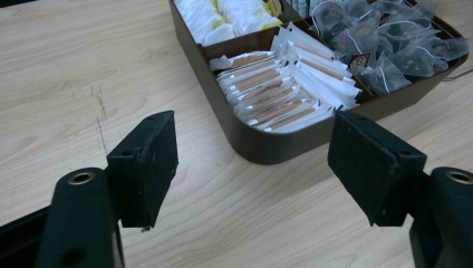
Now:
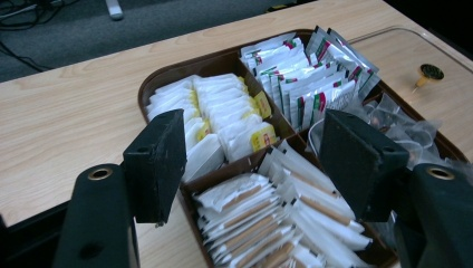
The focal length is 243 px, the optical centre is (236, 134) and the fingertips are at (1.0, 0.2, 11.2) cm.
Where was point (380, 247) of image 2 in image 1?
[369, 95]
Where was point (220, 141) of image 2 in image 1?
[235, 30]
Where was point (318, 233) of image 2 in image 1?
[315, 83]
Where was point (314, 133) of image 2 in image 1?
[316, 13]
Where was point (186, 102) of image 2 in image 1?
[207, 0]
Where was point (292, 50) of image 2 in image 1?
out of view
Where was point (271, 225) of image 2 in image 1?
[274, 74]
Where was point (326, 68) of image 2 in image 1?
out of view
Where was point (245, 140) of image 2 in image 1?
[257, 28]
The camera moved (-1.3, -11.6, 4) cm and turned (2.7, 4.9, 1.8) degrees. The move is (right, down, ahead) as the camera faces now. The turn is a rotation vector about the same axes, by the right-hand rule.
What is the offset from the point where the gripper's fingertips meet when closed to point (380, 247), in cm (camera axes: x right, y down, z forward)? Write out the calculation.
Match in image 1: (369, 95)
Lens distortion: small
Without the rotation = (369, 95) rotated by (-2.7, -4.9, -1.8) degrees = (341, 104)
Shift in y = 104 − 247 = -143 px
Pixels from centre = 104 − 134 = -30 px
Depth = (focal length × move down − pixels from centre × move ahead) / shift = (243 × (-11.6) − (-30) × 4) / (-143) = (-2818.8 − (-120)) / (-143) = -2698.8 / (-143) = 18.9 cm
Right of the camera ≈ 11.4 cm
Down from the camera ≈ 8.9 cm
Offset = (right, down, depth) − fingertips = (11.4, 8.9, 18.9) − (1.0, 0.2, 11.2) = (10.4, 8.7, 7.7) cm
Between the fingers? no
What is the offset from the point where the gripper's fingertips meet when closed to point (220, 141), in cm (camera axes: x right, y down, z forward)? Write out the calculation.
Match in image 1: (235, 30)
Lens distortion: small
Without the rotation = (235, 30) rotated by (-2.7, -4.9, -1.8) degrees = (211, 43)
Shift in y = 43 − 141 = -98 px
Pixels from centre = 43 − 134 = -91 px
Depth = (focal length × move down − pixels from centre × move ahead) / shift = (243 × (-11.6) − (-91) × 4) / (-98) = (-2818.8 − (-364)) / (-98) = -2454.8 / (-98) = 25.0 cm
Right of the camera = (x − centre x) × depth / focal length = (220 − 236) × 25.0 / 243 = -1.6 cm
Down from the camera = (y − centre y) × depth / focal length = (141 − 134) × 25.0 / 243 = 0.7 cm
Offset = (right, down, depth) − fingertips = (-1.6, 0.7, 25.0) − (1.0, 0.2, 11.2) = (-2.6, 0.5, 13.8) cm
Between the fingers? no
